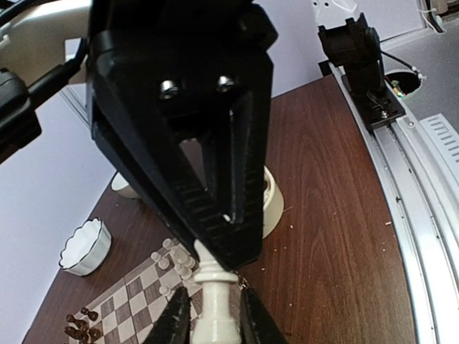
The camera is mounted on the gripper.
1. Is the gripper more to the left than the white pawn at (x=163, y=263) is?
No
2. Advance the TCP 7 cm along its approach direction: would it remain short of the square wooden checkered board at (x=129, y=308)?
Yes
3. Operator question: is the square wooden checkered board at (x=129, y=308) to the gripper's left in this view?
Yes
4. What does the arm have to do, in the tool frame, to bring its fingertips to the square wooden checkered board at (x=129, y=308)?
Left by 11.8 cm; down by 23.3 cm; forward by 14.5 cm
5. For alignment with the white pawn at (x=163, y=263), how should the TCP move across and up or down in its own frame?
Left by 7.2 cm; down by 18.9 cm
